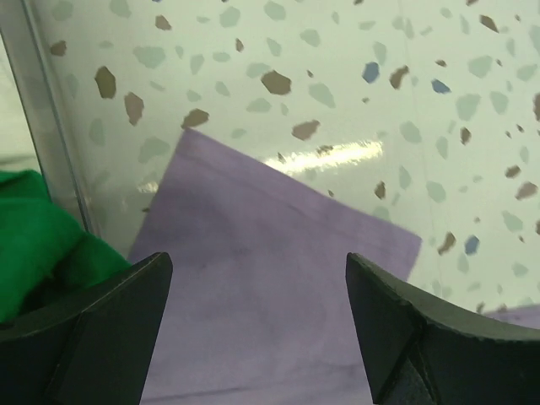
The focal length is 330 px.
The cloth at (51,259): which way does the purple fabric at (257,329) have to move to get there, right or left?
left
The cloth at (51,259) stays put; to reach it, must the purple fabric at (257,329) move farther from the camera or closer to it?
closer
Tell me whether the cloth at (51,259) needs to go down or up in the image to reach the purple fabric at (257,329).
down
